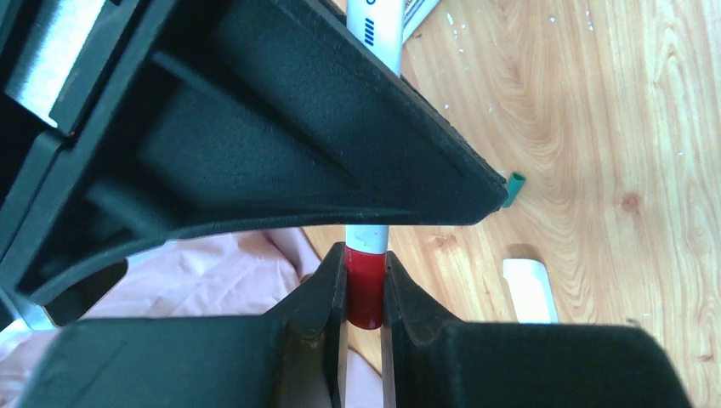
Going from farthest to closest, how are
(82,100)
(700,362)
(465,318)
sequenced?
(465,318) > (700,362) > (82,100)

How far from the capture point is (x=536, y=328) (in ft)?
0.111

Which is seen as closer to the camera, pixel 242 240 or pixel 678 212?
pixel 678 212

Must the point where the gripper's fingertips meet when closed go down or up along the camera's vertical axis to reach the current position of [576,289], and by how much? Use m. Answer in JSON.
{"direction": "down", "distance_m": 0.052}

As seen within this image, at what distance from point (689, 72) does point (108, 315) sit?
565 mm

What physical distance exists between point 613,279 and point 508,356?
0.323 metres

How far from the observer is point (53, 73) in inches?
2.58

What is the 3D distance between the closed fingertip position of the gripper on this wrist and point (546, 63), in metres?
0.215

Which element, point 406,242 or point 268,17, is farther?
point 406,242

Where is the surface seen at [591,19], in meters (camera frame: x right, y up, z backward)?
(0.148, 0.125, -0.240)

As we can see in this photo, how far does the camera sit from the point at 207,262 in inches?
17.92

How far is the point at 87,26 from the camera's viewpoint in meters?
0.062

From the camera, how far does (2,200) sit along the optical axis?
79 mm

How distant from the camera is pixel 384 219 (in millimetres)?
91

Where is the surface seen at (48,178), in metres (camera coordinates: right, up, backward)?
(-0.064, 0.006, -0.073)

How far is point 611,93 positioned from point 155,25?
0.280m

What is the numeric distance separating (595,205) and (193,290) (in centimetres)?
45.2

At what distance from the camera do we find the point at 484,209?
0.090 m

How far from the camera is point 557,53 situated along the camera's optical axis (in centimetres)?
25.9

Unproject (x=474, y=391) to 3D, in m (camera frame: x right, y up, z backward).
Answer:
(0.009, -0.015, -0.031)

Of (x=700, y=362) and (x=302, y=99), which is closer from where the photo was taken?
(x=302, y=99)

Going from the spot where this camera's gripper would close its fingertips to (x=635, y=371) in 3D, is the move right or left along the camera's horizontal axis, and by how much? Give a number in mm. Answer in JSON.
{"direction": "right", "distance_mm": 24}

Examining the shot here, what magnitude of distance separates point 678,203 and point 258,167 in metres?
0.288

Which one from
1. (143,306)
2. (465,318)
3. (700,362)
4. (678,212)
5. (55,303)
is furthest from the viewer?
(143,306)

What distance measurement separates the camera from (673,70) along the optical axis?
224 mm

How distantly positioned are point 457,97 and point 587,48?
4.02 inches

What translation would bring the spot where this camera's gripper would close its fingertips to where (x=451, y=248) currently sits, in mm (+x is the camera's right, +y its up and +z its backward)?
(89, -24, -233)
